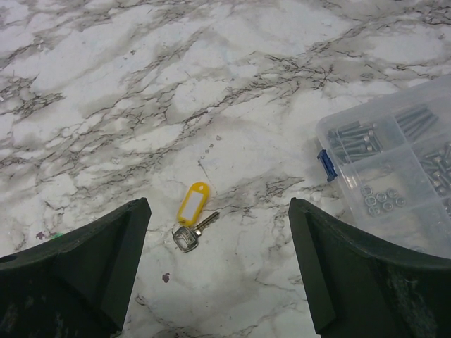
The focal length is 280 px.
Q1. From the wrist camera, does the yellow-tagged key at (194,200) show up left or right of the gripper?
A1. Left.

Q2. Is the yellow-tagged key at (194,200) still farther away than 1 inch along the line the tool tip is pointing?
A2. Yes.

